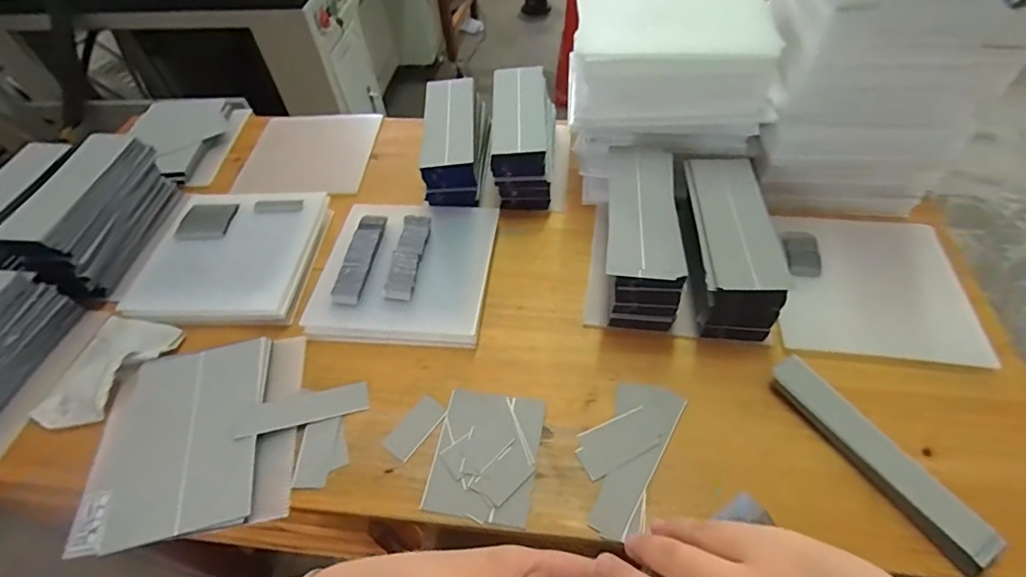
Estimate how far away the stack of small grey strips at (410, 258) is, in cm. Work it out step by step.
Edges: (419, 215), (395, 300)
Actual size ≈ 8.3 cm
Size in the image = sqrt((419 - 395)^2 + (300 - 215)^2) = 88 px
Focal length ≈ 520 px
Depth = focal length * actual size / size in the image = 520 * 8.3 / 88 = 49.0 cm
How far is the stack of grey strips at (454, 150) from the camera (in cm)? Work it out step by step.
Edges: (461, 78), (449, 207)
Actual size ≈ 14.3 cm
Size in the image = sqrt((461 - 449)^2 + (207 - 78)^2) = 130 px
Depth = focal length * actual size / size in the image = 520 * 14.3 / 130 = 57.2 cm
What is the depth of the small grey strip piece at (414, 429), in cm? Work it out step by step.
Edges: (438, 402), (391, 454)
Actual size ≈ 5.6 cm
Size in the image = sqrt((438 - 391)^2 + (454 - 402)^2) = 70 px
Depth = focal length * actual size / size in the image = 520 * 5.6 / 70 = 41.6 cm
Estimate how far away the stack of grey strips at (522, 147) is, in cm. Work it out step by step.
Edges: (522, 67), (522, 210)
Actual size ≈ 15.6 cm
Size in the image = 210 - 67 = 143 px
Depth = focal length * actual size / size in the image = 520 * 15.6 / 143 = 56.7 cm
